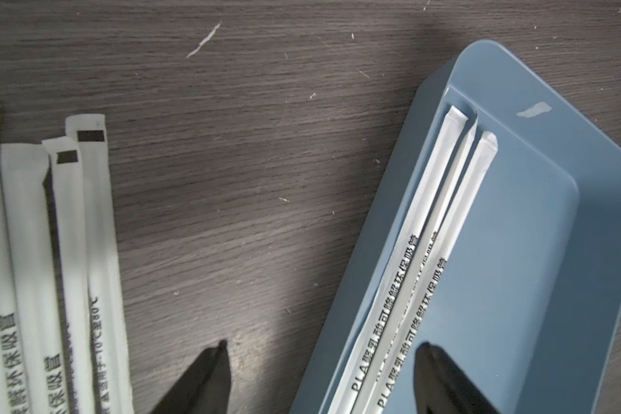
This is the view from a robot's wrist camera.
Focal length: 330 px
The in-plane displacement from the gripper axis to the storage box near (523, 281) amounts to 15.1 cm right and 7.7 cm down.
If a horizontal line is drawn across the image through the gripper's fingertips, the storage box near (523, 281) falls above it.
